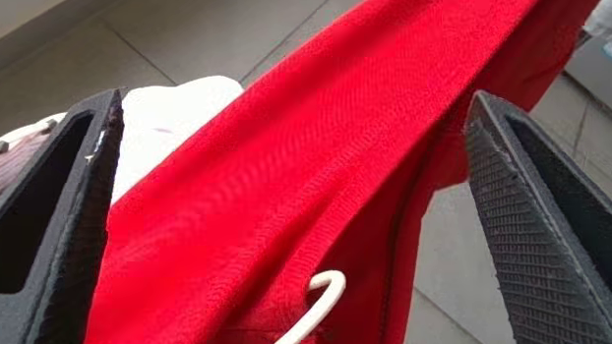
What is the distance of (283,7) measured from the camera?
1180mm

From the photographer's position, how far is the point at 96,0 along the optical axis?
0.92m

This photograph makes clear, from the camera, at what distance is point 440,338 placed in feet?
3.38

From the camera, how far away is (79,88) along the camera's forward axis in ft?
2.88

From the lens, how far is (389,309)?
0.24m

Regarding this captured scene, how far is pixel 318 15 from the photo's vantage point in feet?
3.98

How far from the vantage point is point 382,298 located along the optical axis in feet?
0.79

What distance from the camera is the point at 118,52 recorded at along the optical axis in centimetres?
94.3
